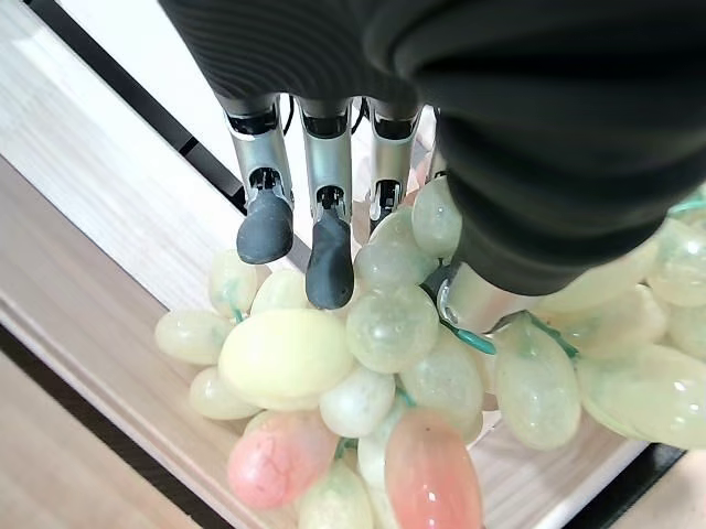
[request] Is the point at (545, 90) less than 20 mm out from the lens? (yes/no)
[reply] No.
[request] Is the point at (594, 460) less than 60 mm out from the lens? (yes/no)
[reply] No.
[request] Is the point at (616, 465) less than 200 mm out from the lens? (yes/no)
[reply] Yes.
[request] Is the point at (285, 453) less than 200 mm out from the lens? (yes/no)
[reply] Yes.
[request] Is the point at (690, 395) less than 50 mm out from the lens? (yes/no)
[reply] No.
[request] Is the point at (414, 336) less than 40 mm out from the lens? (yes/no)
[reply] No.
